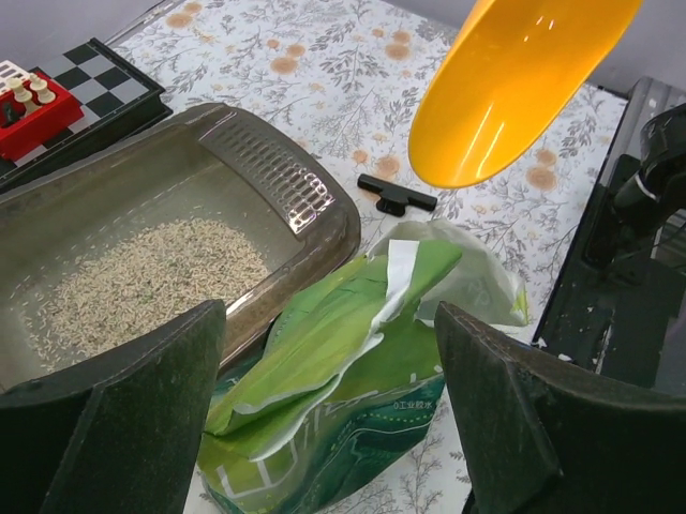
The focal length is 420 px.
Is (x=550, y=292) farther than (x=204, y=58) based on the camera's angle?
No

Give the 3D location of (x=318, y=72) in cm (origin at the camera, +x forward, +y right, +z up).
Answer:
(63.0, -2.4, 28.4)

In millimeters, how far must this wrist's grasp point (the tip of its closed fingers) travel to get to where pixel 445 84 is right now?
98

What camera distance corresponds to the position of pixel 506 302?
9.11 inches

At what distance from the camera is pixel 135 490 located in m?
0.088

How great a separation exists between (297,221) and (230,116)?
5.96 inches

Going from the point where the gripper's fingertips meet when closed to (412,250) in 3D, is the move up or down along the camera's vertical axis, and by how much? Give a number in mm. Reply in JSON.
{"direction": "up", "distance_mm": 23}

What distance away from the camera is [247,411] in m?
0.169

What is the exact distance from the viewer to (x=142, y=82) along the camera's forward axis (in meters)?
0.544

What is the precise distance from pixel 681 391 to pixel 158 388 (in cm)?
52.0

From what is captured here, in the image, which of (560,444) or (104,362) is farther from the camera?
(104,362)

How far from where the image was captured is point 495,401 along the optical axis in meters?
0.099

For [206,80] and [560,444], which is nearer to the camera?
[560,444]

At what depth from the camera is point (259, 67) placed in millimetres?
627

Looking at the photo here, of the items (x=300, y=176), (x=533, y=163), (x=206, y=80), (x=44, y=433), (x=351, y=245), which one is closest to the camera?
(x=44, y=433)

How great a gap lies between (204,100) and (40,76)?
0.629 ft

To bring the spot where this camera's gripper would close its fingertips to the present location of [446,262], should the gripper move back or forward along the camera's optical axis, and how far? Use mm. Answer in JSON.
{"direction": "forward", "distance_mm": 28}

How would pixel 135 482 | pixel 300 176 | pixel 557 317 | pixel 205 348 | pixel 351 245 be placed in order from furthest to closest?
1. pixel 557 317
2. pixel 300 176
3. pixel 351 245
4. pixel 205 348
5. pixel 135 482

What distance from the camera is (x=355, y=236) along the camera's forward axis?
1.326ft

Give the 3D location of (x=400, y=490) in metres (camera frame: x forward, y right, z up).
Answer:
(0.366, 0.058, -0.202)

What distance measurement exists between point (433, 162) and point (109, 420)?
148 mm

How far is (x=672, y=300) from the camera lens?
47.3 centimetres

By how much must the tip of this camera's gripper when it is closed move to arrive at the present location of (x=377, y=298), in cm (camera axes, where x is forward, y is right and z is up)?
(3.0, 2.0, 0.2)

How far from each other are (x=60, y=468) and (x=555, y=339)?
0.475m

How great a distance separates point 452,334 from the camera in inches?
5.28

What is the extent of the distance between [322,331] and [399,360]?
56 millimetres

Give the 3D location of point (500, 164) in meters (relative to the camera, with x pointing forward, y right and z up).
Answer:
(0.178, 0.070, 0.041)
